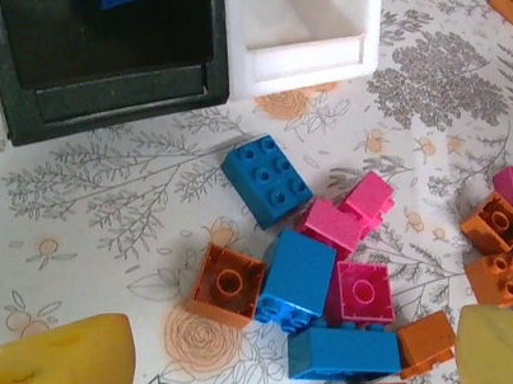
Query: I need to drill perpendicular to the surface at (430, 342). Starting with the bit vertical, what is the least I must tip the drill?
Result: ~1°.
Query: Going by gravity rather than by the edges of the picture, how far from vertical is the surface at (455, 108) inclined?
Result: ~90°.
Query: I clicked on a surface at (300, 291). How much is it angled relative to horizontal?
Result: ~1°.
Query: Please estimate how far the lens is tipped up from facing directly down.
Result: ~33°.
